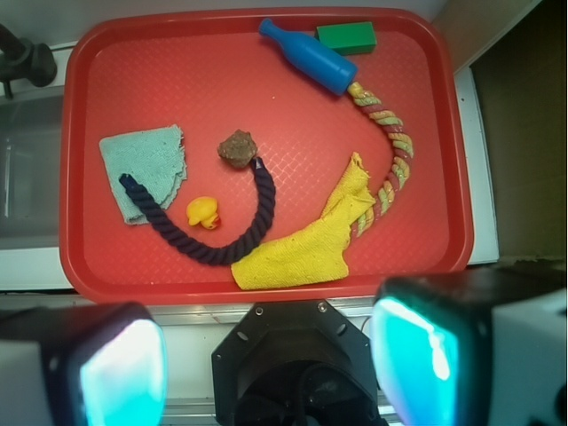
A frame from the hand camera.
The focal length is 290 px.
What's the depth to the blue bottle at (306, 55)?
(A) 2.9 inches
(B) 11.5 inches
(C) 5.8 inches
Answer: (B)
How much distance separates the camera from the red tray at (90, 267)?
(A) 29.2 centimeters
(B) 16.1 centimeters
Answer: (A)
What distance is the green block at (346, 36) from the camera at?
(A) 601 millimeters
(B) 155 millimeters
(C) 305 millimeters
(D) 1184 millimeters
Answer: (C)
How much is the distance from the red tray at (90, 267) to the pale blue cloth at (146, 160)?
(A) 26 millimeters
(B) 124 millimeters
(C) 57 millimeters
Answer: (B)
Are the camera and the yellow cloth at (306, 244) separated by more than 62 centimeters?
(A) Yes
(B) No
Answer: (B)
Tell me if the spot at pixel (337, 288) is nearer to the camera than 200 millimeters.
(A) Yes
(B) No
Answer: (B)
